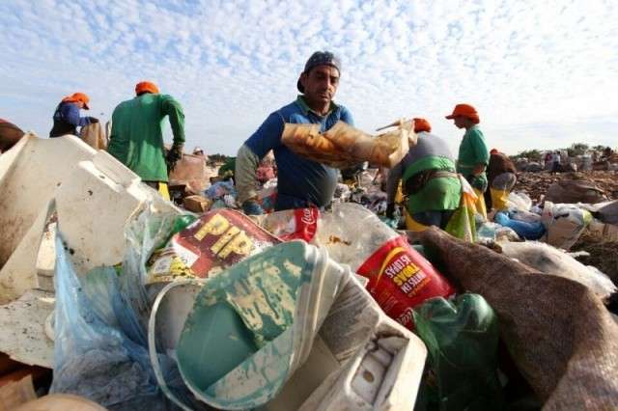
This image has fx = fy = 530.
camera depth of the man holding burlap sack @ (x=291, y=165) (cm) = 267
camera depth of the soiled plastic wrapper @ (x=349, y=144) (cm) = 210
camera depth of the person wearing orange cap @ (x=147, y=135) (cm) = 425
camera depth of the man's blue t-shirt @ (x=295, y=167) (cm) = 266
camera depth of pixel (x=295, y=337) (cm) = 120
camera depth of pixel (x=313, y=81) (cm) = 266
